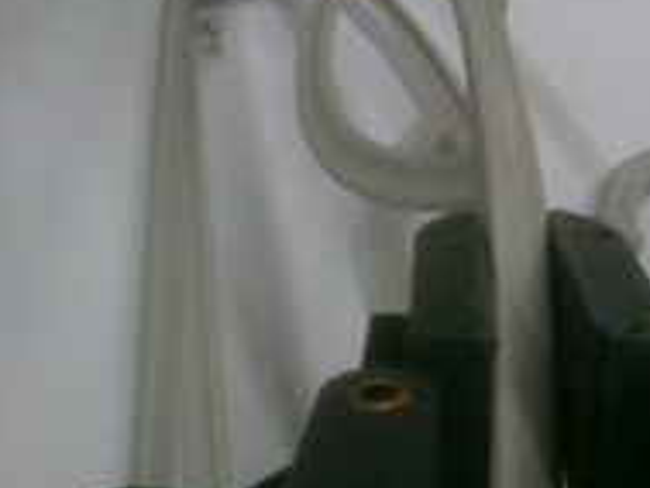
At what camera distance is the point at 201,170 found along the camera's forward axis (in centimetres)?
24.6

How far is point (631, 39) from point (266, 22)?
0.455 feet

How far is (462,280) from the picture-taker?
0.08 meters

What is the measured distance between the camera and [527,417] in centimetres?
8.1

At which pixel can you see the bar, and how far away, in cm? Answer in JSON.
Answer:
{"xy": [496, 122], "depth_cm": 9.0}

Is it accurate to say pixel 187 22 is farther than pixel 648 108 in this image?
Yes

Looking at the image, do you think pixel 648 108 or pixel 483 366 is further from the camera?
pixel 648 108

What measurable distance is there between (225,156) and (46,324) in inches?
2.89

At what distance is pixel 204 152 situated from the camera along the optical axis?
25.1 cm

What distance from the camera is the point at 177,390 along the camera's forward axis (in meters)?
0.21

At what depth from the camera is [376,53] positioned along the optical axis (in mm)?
272

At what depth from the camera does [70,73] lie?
0.28 m

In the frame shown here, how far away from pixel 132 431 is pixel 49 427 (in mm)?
21

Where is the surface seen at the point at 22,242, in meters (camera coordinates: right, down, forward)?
(-0.088, -0.001, 0.237)

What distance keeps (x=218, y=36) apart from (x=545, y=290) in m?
0.22

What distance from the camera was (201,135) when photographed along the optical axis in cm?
25.4

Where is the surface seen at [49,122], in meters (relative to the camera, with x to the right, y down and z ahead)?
(-0.089, -0.041, 0.262)

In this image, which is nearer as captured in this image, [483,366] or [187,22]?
[483,366]
